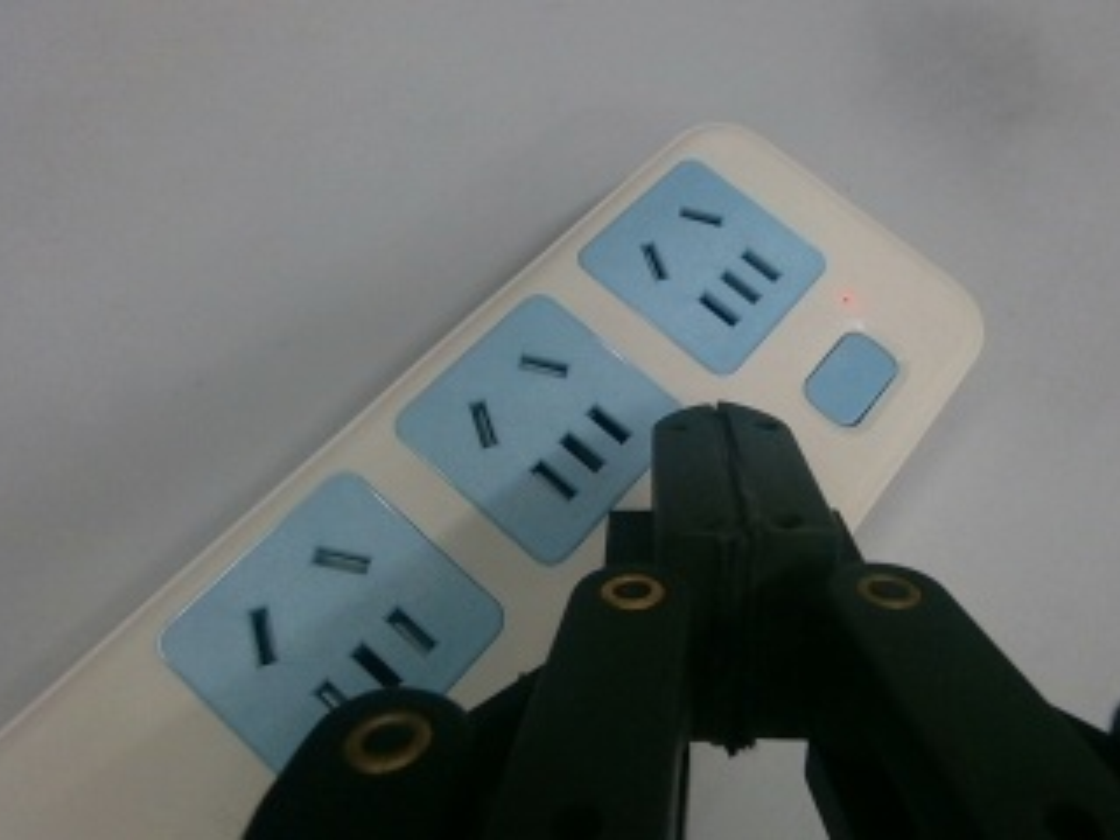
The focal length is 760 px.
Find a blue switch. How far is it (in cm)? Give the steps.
Location: (852, 379)
Edges: (824, 357), (876, 399)
Apparent span = √((876 - 824)² + (399 - 357)²) = 67 px
Physical span ≈ 1.1 cm
Distance from the camera = focal length × physical span / apparent span = 760 × 1.1 / 67 = 12.5 cm
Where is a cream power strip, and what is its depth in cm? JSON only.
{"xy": [498, 474], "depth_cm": 11.5}
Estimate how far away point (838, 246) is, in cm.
14.2
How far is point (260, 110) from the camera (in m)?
0.169
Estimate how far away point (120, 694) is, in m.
0.098
